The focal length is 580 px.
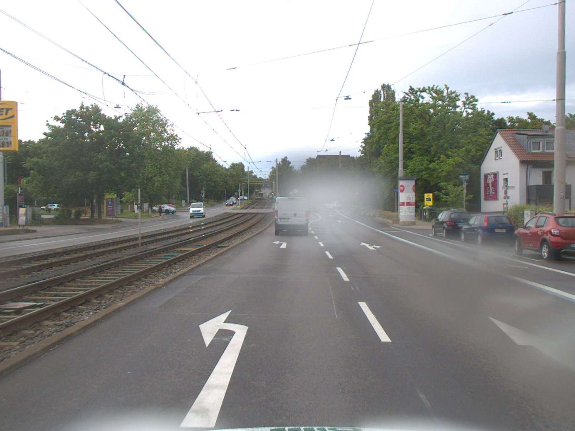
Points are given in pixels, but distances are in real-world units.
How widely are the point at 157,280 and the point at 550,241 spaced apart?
14095 millimetres

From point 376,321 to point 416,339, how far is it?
115 centimetres

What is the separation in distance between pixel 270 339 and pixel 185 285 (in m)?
5.15

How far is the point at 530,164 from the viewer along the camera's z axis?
52.3 metres

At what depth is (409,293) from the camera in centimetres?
1109

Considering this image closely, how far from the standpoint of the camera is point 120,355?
20.6 ft

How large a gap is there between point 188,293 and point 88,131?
54.7 meters

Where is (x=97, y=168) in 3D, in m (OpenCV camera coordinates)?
(-22.14, -5.16, 67.42)

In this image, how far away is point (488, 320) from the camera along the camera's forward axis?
8570 mm

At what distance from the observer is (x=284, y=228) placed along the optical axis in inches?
1333

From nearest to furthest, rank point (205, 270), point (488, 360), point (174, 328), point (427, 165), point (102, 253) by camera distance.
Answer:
point (488, 360), point (174, 328), point (205, 270), point (102, 253), point (427, 165)

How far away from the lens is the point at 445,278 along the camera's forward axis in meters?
13.8

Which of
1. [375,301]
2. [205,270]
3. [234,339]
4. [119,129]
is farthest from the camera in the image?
[119,129]

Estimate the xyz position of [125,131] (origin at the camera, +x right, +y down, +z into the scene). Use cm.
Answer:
(-1730, -853, 6189)

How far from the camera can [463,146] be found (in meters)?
64.6

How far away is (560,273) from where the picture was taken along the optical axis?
15502 mm

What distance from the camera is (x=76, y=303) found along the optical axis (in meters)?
9.55

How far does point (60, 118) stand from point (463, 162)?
43081 millimetres

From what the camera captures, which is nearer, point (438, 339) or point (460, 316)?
point (438, 339)

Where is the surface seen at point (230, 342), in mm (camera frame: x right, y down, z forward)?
(-678, 1445, 6926)

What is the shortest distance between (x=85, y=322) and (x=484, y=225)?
23203 mm

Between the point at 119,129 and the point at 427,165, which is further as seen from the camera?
the point at 427,165

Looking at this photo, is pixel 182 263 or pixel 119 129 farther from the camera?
pixel 119 129
